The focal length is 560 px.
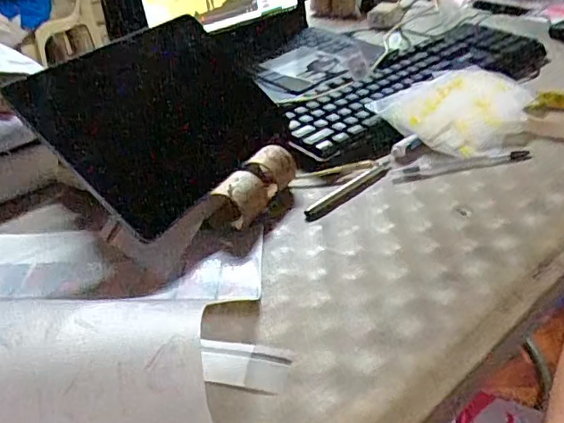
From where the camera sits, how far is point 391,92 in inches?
27.47

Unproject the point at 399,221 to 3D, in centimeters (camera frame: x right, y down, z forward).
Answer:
(10.7, 0.9, 51.2)

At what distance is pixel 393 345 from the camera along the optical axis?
1.247ft

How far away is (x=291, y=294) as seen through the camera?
0.436 m

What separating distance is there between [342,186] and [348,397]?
26.4cm

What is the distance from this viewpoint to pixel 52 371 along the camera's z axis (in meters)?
0.301

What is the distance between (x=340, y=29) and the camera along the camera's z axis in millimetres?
979

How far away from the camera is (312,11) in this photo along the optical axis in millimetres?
1052

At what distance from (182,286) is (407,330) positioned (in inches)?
6.89

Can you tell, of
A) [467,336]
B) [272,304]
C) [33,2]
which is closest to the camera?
[467,336]

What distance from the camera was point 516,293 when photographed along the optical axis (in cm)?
42.4

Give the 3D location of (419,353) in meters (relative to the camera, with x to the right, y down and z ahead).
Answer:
(0.091, 0.094, 0.371)

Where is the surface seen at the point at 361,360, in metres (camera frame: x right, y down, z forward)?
(0.053, 0.099, 0.372)

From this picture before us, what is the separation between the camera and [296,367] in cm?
37.0

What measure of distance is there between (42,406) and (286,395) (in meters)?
0.142

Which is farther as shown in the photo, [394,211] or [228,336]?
[394,211]

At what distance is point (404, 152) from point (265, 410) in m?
0.355

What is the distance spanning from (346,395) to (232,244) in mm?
192

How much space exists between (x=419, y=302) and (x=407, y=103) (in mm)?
325

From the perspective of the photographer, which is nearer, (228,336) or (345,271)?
(228,336)

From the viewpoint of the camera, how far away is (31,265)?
47.8cm

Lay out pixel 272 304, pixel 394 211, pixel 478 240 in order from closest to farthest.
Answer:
pixel 272 304 → pixel 478 240 → pixel 394 211

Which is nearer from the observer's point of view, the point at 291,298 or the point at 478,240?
the point at 291,298
